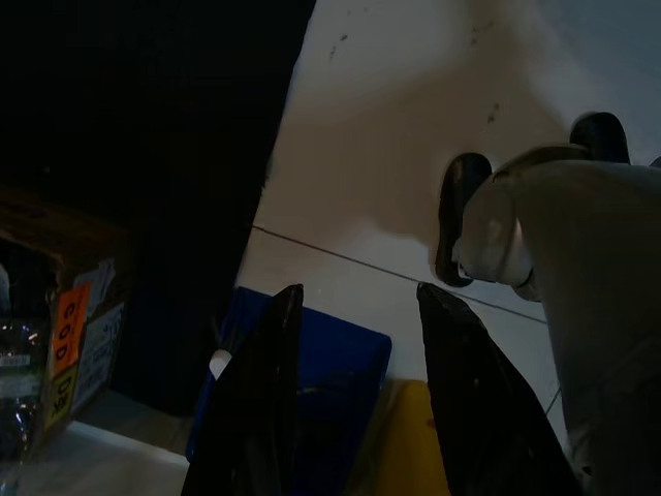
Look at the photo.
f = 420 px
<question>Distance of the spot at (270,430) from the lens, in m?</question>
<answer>Close to 0.069 m.</answer>
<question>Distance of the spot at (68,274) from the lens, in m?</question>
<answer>Close to 0.398 m.</answer>
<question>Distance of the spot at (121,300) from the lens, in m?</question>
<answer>Close to 0.550 m.</answer>
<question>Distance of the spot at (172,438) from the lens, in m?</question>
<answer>Close to 0.611 m.</answer>
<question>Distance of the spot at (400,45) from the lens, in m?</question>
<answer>Close to 0.528 m.</answer>
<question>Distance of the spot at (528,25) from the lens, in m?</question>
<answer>Close to 0.511 m.</answer>
